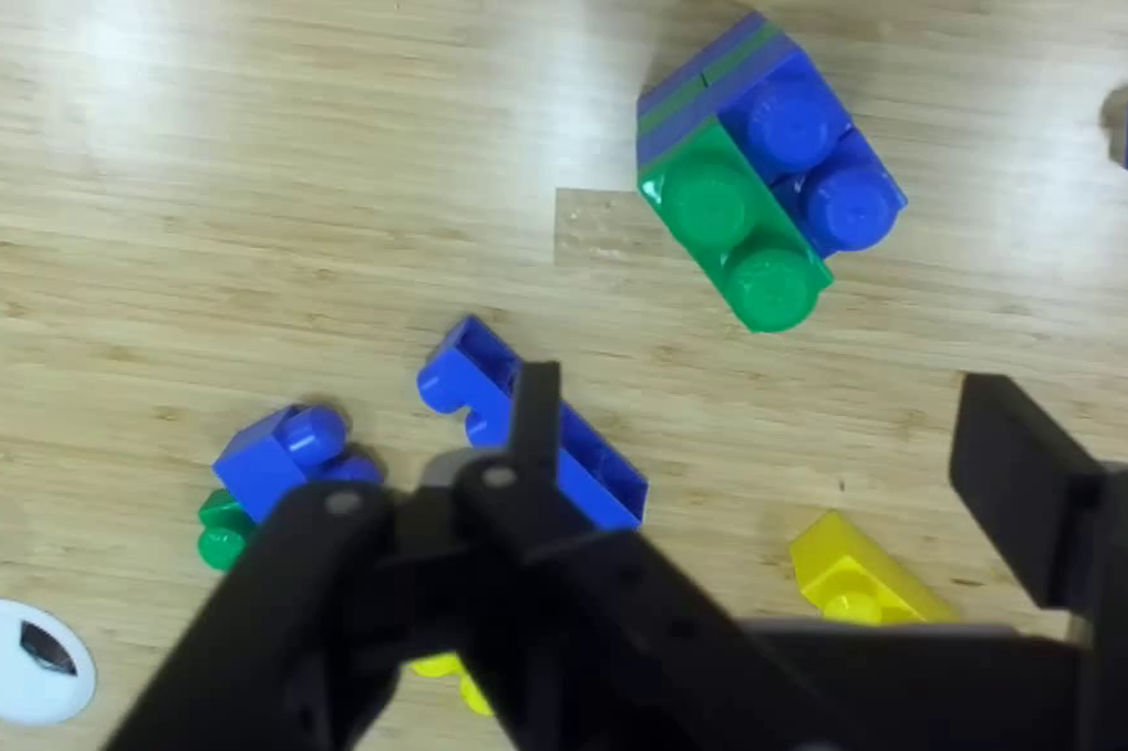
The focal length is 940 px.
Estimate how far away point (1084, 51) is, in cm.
39.1
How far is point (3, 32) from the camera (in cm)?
40.6
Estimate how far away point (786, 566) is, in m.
0.501
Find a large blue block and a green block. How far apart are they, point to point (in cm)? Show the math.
Large blue block: pixel (283, 453), depth: about 44.9 cm
Green block: pixel (705, 193), depth: about 27.5 cm
Gap in the image plane: about 20.9 cm
Depth gap = 44.9 - 27.5 = 17.4 cm
Straight-line distance = sqrt(gap in the image plane^2 + depth gap^2) = sqrt(20.9^2 + 17.4^2) = 27.2 cm
